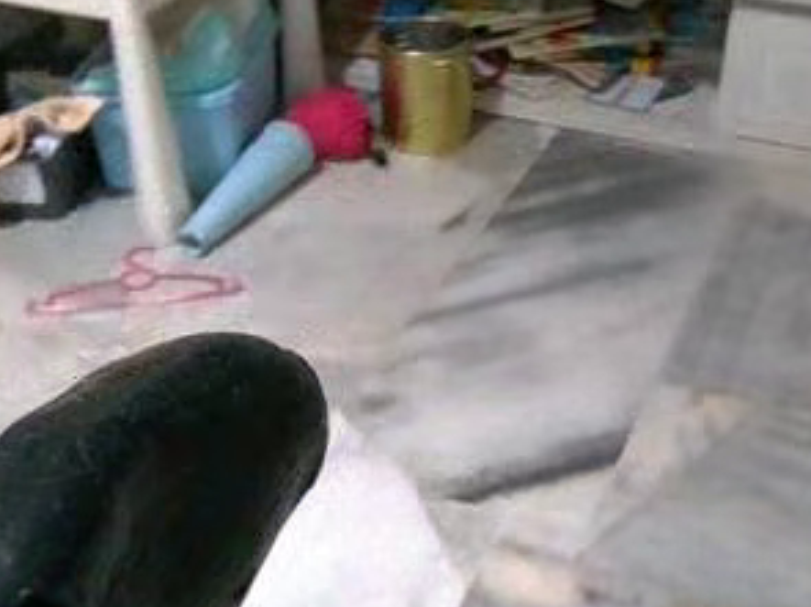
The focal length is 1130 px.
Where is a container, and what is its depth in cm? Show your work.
Position in the image: (427, 75)
Opposite edges: (383, 89), (471, 89)
Span in the image = 471 - 383 = 88 px
True span ≈ 12.3 cm
Depth = focal length * true span / span in the image = 1130 * 12.3 / 88 = 157.9 cm
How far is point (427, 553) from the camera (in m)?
1.031
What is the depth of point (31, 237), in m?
1.417
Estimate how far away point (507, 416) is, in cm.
117.6
